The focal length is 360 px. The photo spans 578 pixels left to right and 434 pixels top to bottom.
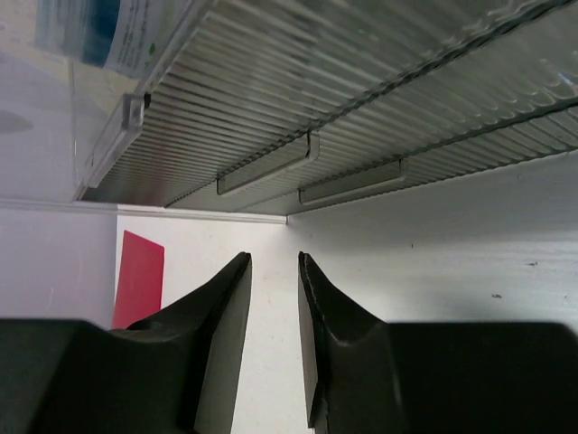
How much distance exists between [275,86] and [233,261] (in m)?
0.072

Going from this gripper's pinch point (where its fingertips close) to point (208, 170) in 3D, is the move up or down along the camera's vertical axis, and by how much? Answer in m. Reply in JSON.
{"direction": "up", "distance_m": 0.039}

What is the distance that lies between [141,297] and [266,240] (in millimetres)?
451

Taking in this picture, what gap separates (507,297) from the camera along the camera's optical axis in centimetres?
16.1

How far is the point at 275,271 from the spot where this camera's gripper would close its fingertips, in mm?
168

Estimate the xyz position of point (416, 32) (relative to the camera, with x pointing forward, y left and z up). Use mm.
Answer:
(66, -24, 36)

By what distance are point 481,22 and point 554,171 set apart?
11.6 centimetres

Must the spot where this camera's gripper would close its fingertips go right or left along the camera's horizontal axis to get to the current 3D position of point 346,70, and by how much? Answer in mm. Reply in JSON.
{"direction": "right", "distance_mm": 19}

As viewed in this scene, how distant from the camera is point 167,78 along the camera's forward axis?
7.8 centimetres

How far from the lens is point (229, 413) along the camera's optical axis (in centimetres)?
10.2

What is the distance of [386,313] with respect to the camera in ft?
0.709

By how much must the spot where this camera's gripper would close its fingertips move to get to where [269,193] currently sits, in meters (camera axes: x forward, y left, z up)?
(0.050, 0.005, 0.033)

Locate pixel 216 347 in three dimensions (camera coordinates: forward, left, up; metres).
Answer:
(0.078, 0.016, -0.028)

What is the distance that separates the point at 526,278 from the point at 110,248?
0.974 meters

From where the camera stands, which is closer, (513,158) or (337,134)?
(337,134)

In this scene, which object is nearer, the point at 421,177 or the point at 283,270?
the point at 421,177

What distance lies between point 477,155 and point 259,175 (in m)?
0.090

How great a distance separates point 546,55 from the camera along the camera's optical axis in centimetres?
7.4

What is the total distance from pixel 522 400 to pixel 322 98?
0.077m

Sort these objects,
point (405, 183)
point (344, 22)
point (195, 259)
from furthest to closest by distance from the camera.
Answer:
1. point (195, 259)
2. point (405, 183)
3. point (344, 22)

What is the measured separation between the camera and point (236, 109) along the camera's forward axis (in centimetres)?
9.5

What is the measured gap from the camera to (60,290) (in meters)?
0.862

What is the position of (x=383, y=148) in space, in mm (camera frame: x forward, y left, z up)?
(131, -35, 27)

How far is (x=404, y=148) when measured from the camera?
13.3 centimetres

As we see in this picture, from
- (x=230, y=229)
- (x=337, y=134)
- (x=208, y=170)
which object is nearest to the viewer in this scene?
(x=337, y=134)

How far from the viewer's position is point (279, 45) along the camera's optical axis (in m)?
0.068

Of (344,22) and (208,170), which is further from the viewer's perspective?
(208,170)
